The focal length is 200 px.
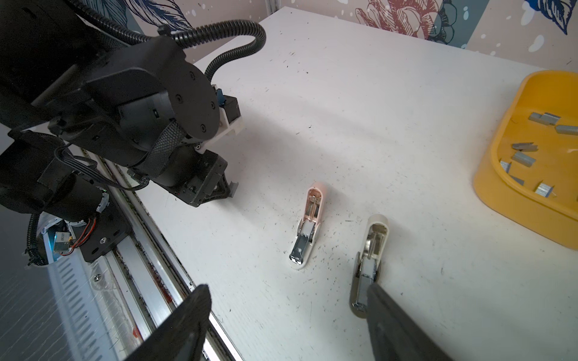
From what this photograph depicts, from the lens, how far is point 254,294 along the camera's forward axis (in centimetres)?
26.4

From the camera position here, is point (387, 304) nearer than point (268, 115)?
Yes

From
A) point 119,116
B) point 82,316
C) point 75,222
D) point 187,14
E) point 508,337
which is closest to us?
point 119,116

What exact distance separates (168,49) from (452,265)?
360mm

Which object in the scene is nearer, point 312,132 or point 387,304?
point 387,304

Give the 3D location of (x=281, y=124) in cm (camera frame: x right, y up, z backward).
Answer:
(-1.5, 10.2, -42.2)

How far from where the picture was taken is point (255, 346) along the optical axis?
0.774ft

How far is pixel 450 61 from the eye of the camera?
0.455 m

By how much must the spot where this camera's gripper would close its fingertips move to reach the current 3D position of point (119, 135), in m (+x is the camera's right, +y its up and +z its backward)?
(-0.137, 0.082, -0.071)

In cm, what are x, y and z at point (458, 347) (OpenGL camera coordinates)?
(18.0, -16.8, -21.3)

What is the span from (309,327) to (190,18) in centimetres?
78.0

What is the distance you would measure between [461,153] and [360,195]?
7.14 inches

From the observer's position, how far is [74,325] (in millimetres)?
270

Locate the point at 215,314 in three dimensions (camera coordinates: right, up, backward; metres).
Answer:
(-0.093, -0.164, -0.259)

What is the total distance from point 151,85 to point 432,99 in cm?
47.0

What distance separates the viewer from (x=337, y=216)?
0.304 metres

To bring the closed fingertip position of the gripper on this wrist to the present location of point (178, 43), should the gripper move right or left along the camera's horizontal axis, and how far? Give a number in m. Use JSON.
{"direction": "left", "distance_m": 0.079}

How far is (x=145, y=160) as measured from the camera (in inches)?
6.93

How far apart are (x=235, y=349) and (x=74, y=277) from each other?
0.274 metres

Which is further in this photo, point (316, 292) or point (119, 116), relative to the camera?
point (316, 292)

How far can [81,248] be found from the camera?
12.67 inches

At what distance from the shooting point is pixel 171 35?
5.80 inches

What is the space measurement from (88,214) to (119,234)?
71mm

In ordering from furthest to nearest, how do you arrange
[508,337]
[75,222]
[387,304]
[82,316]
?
[75,222]
[82,316]
[508,337]
[387,304]

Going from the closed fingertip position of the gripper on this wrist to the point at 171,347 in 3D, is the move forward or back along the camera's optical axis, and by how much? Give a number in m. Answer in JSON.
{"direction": "back", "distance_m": 0.030}

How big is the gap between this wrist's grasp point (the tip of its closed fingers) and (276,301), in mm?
190

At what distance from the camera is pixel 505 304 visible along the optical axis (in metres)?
0.226
